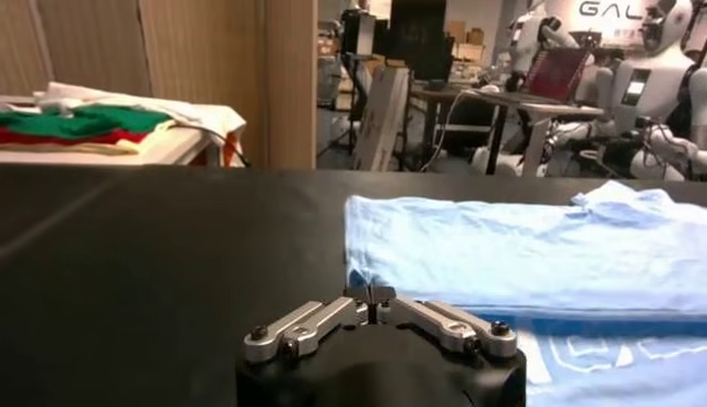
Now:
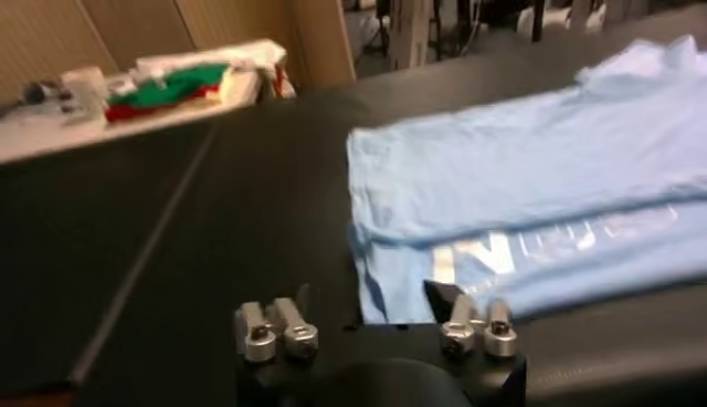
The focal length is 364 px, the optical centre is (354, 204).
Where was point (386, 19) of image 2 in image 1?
[356, 123]
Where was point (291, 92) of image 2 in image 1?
[240, 165]
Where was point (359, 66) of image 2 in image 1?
[321, 158]
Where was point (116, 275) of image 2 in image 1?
out of view
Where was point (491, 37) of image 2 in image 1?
[448, 162]
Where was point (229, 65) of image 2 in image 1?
[169, 118]
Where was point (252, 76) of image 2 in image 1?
[193, 136]
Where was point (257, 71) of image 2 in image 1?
[203, 132]
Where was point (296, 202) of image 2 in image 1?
[154, 335]
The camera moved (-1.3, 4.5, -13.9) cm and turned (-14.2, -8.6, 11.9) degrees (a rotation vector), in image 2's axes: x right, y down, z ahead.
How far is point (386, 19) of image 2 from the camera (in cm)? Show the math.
Same point in image 1: (356, 123)
Lens distortion: small
With the camera's turn undone = (356, 123) rotated by (14.2, 8.6, -11.9) degrees = (385, 15)
Parallax in y = 15 - 19 = -4 px, too small to triangulate
Depth: about 365.2 cm
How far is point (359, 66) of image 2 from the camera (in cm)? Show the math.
Same point in image 1: (321, 158)
Lens distortion: small
With the camera's turn undone = (321, 158) rotated by (14.2, 8.6, -11.9) degrees = (356, 65)
Parallax in x = 356 - 359 = -3 px, too small to triangulate
Depth: about 335.8 cm
